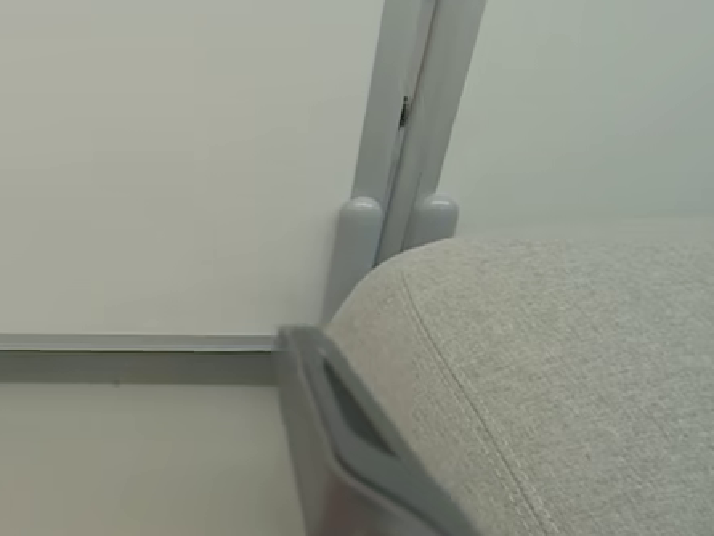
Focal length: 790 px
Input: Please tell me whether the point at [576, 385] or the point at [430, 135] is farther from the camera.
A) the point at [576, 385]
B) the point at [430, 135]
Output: B) the point at [430, 135]
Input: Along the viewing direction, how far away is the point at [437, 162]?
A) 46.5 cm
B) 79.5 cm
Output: B) 79.5 cm
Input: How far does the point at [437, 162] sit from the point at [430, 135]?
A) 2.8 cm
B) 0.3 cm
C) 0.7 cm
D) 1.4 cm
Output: A) 2.8 cm
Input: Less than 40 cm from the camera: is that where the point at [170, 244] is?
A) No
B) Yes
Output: A) No
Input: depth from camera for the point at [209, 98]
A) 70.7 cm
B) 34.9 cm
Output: A) 70.7 cm
